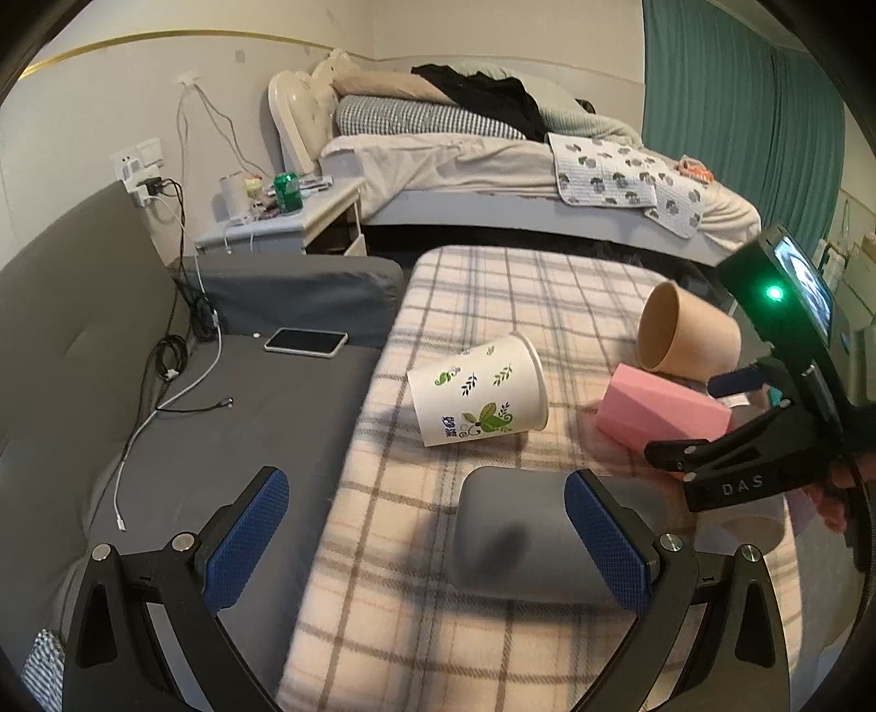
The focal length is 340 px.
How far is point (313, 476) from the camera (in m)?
0.443
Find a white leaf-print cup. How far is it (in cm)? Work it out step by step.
Location: (477, 397)
Endpoints: (414, 408), (544, 377)
Apparent size = √((544 - 414)² + (408 - 377)²) = 134 px
Physical size ≈ 8.2 cm
Distance from the camera = focal length × physical size / apparent size = 340 × 8.2 / 134 = 20.8 cm
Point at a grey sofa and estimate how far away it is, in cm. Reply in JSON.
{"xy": [219, 417], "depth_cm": 51.5}
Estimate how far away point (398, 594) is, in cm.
16.5
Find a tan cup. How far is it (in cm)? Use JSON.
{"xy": [687, 334], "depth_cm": 22.0}
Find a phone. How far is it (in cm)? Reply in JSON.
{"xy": [307, 343], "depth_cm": 63.0}
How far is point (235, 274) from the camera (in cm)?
60.3
